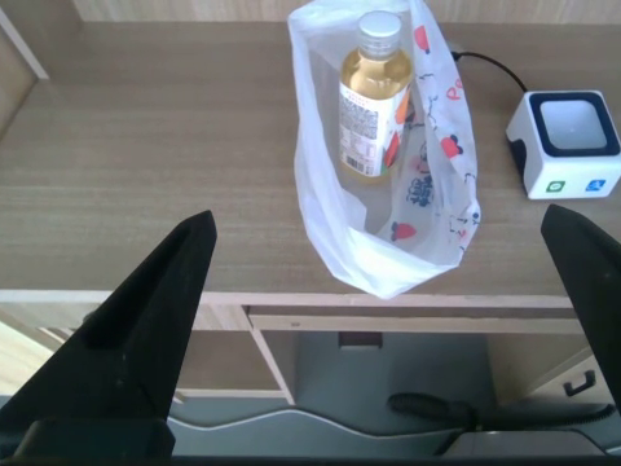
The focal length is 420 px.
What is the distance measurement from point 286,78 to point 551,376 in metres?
0.712

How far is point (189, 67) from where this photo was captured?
0.636 metres

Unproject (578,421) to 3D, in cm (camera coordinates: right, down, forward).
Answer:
(65.9, 46.3, 98.8)

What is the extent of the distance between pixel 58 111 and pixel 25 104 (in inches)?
2.17

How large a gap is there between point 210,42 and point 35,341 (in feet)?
1.761

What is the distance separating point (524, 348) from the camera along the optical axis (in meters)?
0.884

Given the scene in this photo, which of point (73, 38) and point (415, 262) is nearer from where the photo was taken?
point (415, 262)

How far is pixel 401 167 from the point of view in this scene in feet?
1.641

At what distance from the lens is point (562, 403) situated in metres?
0.897

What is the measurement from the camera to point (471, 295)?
0.407 m

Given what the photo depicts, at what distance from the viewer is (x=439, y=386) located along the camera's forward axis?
105.3cm

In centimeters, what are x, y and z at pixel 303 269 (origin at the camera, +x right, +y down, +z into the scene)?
(-0.6, 3.9, 43.6)

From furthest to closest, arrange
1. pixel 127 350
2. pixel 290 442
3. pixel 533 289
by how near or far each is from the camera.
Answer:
pixel 290 442 → pixel 533 289 → pixel 127 350

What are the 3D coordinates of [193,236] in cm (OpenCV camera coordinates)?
(-3.1, 0.1, 11.5)

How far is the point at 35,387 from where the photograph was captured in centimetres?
7.5

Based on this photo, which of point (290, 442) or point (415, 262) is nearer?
point (415, 262)

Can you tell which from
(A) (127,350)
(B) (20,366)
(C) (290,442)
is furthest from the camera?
(C) (290,442)

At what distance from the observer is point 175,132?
562mm

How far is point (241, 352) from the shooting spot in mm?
1006

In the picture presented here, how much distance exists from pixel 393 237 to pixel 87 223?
33.8 cm

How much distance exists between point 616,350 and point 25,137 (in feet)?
2.176

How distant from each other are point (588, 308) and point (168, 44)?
70.7 centimetres

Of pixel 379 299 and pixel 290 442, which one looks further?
pixel 290 442
